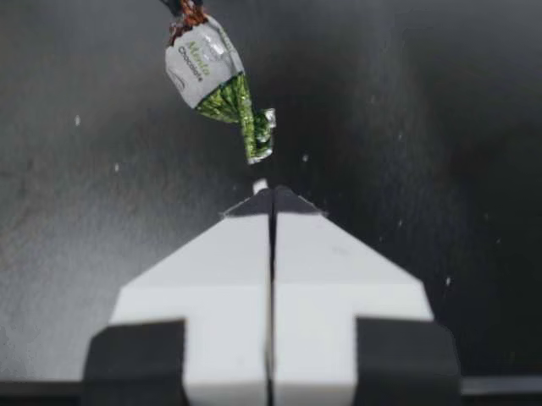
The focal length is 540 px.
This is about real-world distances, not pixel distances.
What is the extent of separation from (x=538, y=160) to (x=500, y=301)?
0.097 m

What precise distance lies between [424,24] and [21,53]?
1.184 ft

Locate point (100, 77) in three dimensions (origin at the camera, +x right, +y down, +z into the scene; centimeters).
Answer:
(-14.6, -11.6, 46.7)

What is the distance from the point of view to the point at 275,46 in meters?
0.430

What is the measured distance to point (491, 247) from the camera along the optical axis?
33.5cm

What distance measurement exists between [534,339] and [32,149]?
40.5 cm

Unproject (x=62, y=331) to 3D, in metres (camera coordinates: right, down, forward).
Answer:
(-0.150, 0.088, 0.393)

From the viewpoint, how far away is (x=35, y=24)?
1.675ft

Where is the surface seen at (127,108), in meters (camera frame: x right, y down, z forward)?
(-0.117, -0.085, 0.448)

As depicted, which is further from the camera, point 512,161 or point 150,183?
point 150,183

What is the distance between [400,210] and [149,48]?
10.17 inches

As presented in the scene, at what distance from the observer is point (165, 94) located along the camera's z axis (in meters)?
0.442

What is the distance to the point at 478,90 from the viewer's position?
1.223 feet

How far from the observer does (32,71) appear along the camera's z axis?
1.609 feet

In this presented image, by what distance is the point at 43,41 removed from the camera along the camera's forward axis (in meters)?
0.500

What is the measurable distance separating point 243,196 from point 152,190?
0.075 metres

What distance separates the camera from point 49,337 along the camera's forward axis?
0.393 m

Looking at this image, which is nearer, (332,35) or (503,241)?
(503,241)

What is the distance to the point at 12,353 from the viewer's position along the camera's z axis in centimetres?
39.7

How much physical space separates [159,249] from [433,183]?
0.198 metres
